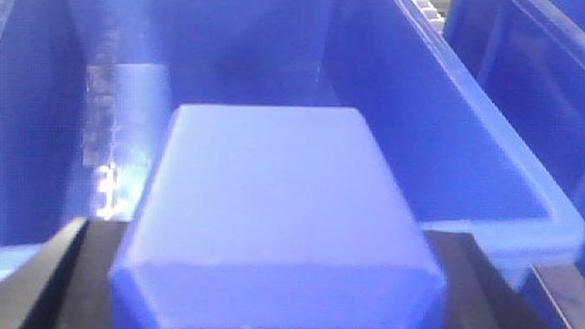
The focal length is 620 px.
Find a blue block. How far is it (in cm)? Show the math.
Location: (274, 270)
Endpoints: (111, 285), (443, 285)
Size in the image = 443 - 111 = 332 px
True size ≈ 4.0 cm
Distance from the camera = focal length * true size / size in the image = 620 * 4.0 / 332 = 7.5 cm
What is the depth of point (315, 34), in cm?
70.5
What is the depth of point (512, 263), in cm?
31.0
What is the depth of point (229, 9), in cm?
68.4
